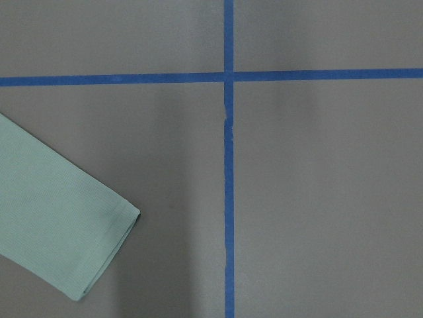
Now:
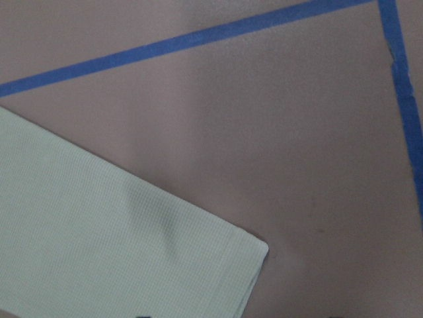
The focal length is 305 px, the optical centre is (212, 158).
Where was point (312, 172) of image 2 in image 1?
[172, 172]
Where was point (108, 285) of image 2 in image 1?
[37, 224]
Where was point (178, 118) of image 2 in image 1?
[98, 126]
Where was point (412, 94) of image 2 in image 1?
[232, 138]
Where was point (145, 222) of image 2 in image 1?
[67, 187]
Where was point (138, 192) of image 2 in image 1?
[65, 168]
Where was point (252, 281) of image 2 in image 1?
[128, 231]
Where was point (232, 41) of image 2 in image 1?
[139, 85]
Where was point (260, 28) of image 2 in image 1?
[156, 81]
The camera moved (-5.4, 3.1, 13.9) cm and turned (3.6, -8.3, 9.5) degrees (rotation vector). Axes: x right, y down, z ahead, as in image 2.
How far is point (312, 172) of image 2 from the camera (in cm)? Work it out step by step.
Match in image 1: (172, 172)
Lens distortion: small
Corrected for the turn = (172, 172) rotated by (-3.6, 8.3, -9.5) degrees = (221, 194)
Shift in x = 221 − 312 = -91 px
Pixels from centre = 221 − 212 = 9 px
Depth = (focal length × move right − pixels from centre × move ahead) ÷ shift = (305 × (-5.4) − 9 × 13.9) ÷ (-91) = (-1647 − 125.1) ÷ (-91) = -1772.1 ÷ (-91) = 19.5 cm
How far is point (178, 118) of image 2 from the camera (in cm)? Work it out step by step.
Match in image 1: (98, 126)
Lens distortion: small
Corrected for the turn = (98, 126) rotated by (-3.6, 8.3, -9.5) degrees = (144, 161)
Shift in y = 161 − 118 = 43 px
Pixels from centre = 161 − 158 = 3 px
Depth = (focal length × move down − pixels from centre × move ahead) ÷ shift = (305 × 3.1 − 3 × 13.9) ÷ 43 = (945.5 − 41.7) ÷ 43 = 903.8 ÷ 43 = 21.0 cm
